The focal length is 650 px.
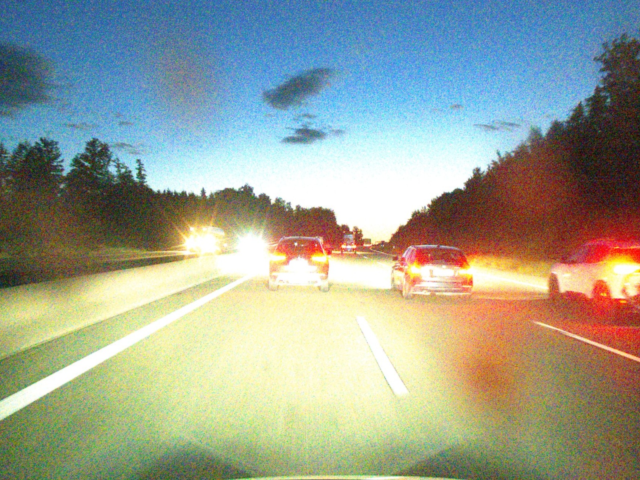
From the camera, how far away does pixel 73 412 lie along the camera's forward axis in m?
5.67

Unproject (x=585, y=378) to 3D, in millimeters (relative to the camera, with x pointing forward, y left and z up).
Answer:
(7468, -3072, -1525)

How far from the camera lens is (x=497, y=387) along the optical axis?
273 inches

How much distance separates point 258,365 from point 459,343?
11.3ft

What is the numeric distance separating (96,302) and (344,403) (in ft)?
24.0

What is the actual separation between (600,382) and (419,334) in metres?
3.74

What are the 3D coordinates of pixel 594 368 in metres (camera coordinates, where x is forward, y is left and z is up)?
(8.02, -3.40, -1.52)

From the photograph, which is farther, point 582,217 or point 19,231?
point 19,231

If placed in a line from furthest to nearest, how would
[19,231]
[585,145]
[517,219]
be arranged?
[585,145], [19,231], [517,219]

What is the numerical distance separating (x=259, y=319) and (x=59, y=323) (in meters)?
3.75

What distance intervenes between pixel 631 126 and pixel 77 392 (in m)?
70.4

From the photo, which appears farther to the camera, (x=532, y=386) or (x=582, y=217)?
(x=582, y=217)

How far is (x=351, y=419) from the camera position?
18.5ft

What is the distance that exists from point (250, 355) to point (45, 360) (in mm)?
2554

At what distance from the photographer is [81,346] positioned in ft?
29.6

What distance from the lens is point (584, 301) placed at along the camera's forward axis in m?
14.6

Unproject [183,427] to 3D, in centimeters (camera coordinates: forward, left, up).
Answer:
(527, 111, -146)

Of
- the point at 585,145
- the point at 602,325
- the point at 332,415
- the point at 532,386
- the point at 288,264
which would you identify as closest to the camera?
the point at 332,415

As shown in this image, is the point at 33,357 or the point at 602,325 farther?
the point at 602,325

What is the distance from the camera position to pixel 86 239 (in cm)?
7603

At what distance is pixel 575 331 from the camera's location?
1131cm

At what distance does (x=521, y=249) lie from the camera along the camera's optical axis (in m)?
46.2

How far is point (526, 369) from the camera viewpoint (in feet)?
25.6
